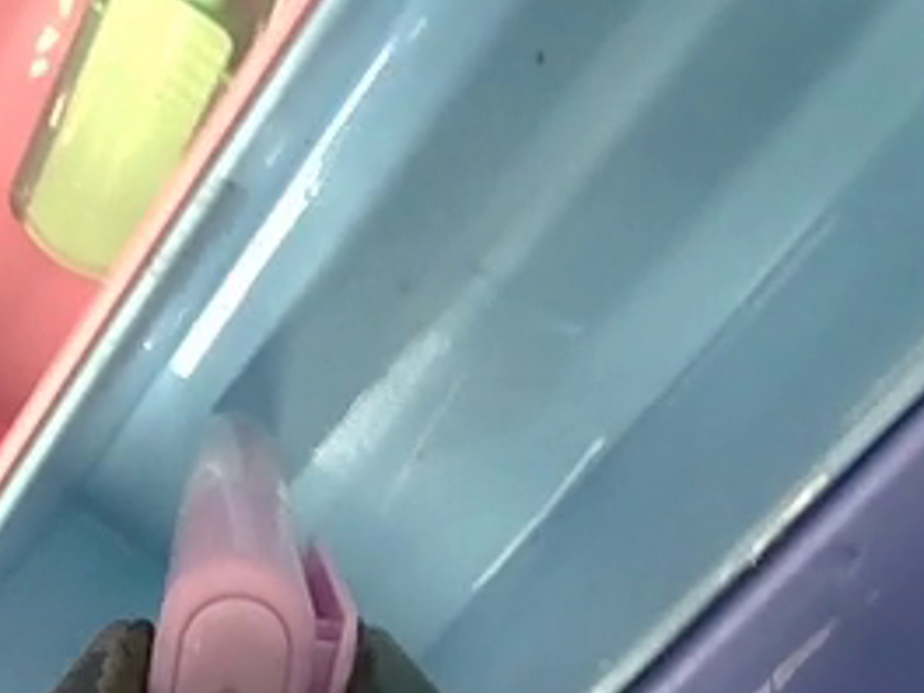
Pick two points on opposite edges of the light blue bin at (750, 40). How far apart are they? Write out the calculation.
Real size ≈ 7.3 cm
Edges: (245, 120), (778, 529)
Apparent size = √((778 - 245)² + (529 - 120)²) = 672 px
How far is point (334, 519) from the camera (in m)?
0.237
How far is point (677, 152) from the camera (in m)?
0.201
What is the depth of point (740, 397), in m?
0.187
